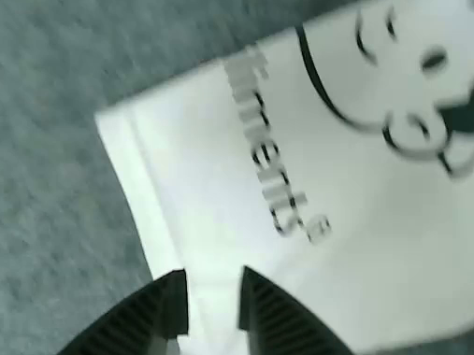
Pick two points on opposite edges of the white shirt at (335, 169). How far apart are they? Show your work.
True size: about 15.9 cm
Edges: (290, 29), (394, 347)
Size in the image = sqrt((394 - 290)^2 + (347 - 29)^2) = 335 px
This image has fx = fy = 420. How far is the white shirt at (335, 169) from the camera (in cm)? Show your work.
Depth = focal length * true size / size in the image = 420 * 15.9 / 335 = 19.9 cm
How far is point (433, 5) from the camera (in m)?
0.186
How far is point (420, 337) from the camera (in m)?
0.202
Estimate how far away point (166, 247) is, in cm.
21.7
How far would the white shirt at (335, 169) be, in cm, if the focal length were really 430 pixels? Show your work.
Depth = focal length * true size / size in the image = 430 * 15.9 / 335 = 20.4 cm
